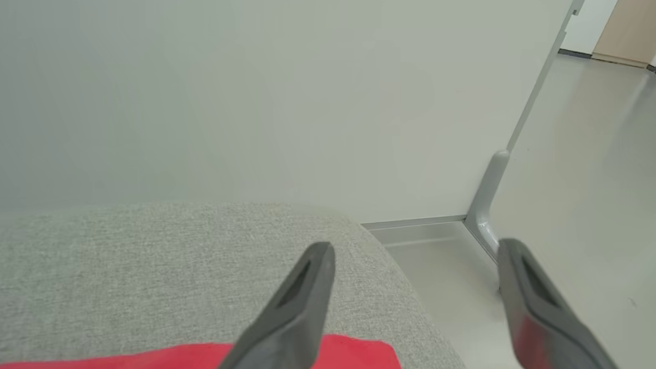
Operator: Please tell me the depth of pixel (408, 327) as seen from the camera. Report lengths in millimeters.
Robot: 239 millimeters
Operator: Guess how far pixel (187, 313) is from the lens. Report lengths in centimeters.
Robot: 22.3 centimeters
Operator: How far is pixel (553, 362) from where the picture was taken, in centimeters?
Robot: 6.6 centimeters
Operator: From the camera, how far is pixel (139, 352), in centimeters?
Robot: 20.0 centimeters
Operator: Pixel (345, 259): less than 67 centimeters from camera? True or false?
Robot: true
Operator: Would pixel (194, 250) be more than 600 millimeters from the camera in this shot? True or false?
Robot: false
